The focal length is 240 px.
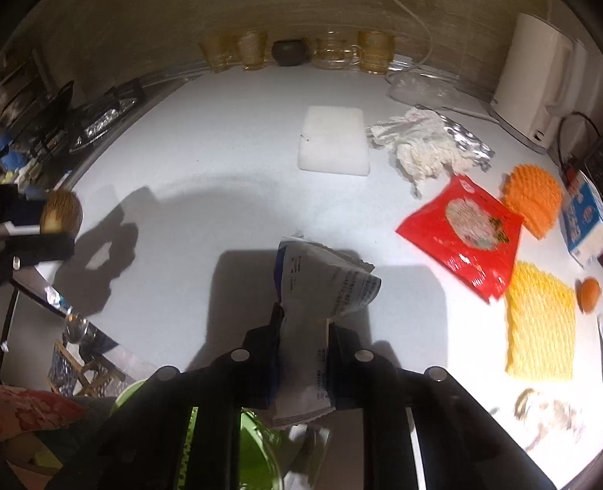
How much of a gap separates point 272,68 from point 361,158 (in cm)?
37.6

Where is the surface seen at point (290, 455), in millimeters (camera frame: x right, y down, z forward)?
(-6, 110, 91)

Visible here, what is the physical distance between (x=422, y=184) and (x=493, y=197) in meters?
0.079

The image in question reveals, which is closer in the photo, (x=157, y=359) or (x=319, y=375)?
(x=319, y=375)

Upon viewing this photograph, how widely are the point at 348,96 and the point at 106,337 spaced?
0.387 m

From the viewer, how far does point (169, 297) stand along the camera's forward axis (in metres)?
0.142

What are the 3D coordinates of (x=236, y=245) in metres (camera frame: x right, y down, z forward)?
(-0.044, 0.000, 0.161)

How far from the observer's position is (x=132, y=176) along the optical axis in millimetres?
224

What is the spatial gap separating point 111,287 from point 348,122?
0.255 metres

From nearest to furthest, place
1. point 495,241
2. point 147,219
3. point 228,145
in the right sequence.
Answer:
point 495,241, point 147,219, point 228,145

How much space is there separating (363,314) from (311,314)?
0.050 metres

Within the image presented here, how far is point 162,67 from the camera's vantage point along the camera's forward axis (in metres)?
0.459

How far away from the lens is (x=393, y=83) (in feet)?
0.914

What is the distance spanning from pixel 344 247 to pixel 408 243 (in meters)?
0.046

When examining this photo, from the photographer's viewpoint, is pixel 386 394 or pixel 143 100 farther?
pixel 143 100

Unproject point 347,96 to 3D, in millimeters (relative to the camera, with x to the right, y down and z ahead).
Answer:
(65, -211, 292)

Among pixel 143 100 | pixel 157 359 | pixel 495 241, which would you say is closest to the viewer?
pixel 157 359

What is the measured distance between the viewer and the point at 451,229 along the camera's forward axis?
14.8 cm

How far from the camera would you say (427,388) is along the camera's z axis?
60 millimetres

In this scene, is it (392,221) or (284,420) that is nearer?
(284,420)

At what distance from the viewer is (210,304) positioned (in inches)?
5.46

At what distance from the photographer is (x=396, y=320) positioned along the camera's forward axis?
0.128 meters

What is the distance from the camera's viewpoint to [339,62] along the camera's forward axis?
1.181 feet
